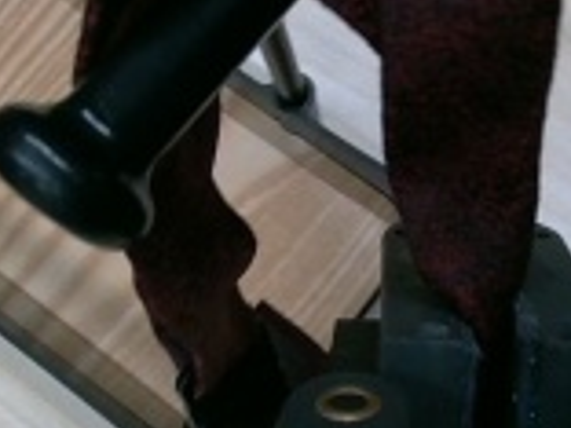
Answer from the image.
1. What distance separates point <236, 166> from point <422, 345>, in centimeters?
About 17.6 cm.
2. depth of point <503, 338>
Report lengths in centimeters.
About 8.4 cm.
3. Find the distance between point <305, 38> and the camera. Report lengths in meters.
About 0.268 m.
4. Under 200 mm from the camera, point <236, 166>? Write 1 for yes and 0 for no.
0
